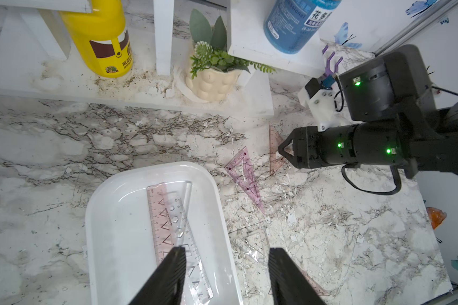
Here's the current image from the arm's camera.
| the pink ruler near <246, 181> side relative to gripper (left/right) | Right. |
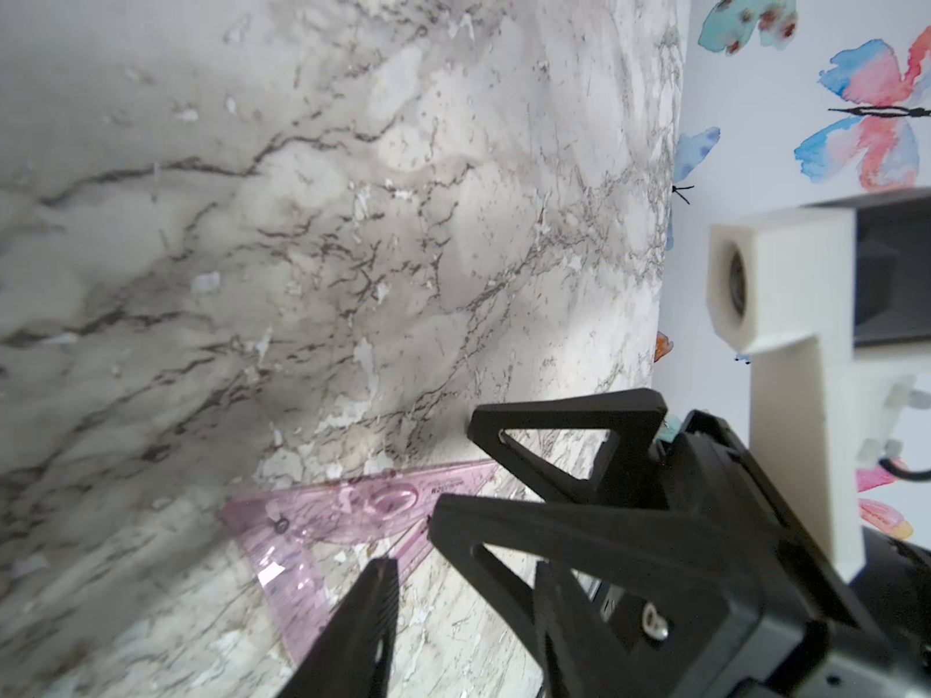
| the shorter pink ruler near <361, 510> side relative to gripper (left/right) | Left. |
